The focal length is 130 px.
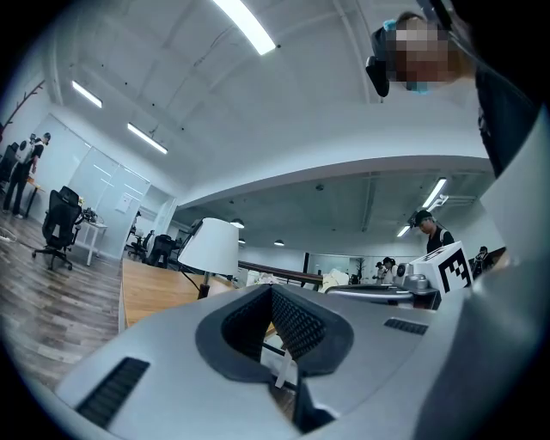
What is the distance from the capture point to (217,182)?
2.65 meters

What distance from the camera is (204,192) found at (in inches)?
112.87

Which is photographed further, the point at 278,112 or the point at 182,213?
the point at 182,213

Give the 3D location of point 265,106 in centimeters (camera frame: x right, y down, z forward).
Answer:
(-15.2, -210.3, 196.1)

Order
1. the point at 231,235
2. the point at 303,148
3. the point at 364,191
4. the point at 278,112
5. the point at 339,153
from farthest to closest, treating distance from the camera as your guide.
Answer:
1. the point at 364,191
2. the point at 278,112
3. the point at 303,148
4. the point at 339,153
5. the point at 231,235

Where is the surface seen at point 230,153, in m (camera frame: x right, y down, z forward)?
(-1.065, -1.632, 2.894)

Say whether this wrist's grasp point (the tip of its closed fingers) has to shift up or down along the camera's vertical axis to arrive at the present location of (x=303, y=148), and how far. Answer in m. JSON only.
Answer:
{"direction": "up", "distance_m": 1.085}

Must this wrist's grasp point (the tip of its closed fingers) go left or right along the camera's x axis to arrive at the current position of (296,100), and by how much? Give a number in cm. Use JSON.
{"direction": "right", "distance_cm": 38.0}

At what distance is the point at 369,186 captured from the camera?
108.64 inches

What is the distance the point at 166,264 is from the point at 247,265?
239.4 cm

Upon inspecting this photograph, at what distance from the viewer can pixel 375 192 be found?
9.702ft

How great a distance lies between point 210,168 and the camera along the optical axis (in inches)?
127.49

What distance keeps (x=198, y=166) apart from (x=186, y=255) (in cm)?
446.8

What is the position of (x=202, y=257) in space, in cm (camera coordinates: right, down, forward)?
(-21.2, 11.2, 34.8)

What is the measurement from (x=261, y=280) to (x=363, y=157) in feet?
5.13

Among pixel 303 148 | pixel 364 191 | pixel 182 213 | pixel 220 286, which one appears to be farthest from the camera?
pixel 182 213

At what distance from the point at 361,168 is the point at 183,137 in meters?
4.11

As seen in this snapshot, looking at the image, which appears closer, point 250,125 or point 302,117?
point 302,117

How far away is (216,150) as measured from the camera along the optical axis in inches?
124.16

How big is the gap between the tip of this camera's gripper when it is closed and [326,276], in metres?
0.95

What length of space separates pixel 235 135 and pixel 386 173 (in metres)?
3.60

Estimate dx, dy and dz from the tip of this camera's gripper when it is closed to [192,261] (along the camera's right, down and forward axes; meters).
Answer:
(-0.250, 0.071, 0.226)

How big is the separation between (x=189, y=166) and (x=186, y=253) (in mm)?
4647

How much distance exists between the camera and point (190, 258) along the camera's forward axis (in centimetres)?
34.0

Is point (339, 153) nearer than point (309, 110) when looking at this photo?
Yes

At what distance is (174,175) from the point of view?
3.50 meters

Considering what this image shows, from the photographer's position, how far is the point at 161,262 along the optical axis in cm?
225.0
